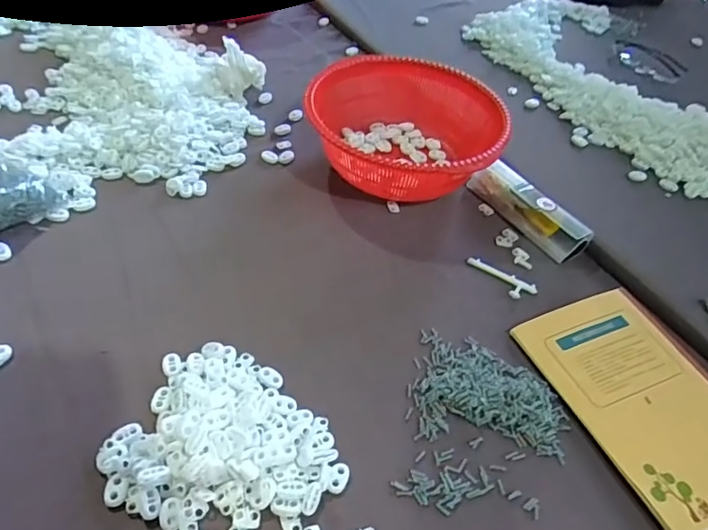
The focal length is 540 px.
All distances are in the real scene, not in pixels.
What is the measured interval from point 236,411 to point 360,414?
0.101 meters

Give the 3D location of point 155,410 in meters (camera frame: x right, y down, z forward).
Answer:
(-0.157, 0.116, 0.425)

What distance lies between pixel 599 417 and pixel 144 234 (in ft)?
1.534

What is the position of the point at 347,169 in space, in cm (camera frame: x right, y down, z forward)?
(-0.8, -11.5, 64.7)

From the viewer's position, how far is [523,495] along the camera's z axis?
414 millimetres

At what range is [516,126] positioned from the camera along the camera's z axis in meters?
0.814

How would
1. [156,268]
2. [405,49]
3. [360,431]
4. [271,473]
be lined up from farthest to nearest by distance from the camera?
[405,49] → [156,268] → [360,431] → [271,473]

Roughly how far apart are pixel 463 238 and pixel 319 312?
0.198 m

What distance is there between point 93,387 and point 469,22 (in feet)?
2.971

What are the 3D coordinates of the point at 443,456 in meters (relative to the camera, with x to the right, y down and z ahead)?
(0.070, 0.152, 0.428)

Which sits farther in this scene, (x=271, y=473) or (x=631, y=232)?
(x=631, y=232)

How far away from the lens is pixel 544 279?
58.1 cm

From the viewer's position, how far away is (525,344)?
51.2 centimetres

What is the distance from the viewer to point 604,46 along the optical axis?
104.0 centimetres

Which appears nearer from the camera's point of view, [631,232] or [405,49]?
[631,232]

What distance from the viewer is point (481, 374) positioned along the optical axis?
18.82 inches

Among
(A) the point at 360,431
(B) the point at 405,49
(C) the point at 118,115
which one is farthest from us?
(B) the point at 405,49

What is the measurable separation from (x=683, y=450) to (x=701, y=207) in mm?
390

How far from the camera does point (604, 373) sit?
0.487 m

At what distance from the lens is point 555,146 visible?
30.45 inches

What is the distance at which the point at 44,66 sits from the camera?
30.25 inches

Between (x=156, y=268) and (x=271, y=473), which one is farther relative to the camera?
(x=156, y=268)

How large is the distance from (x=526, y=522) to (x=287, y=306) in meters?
0.276
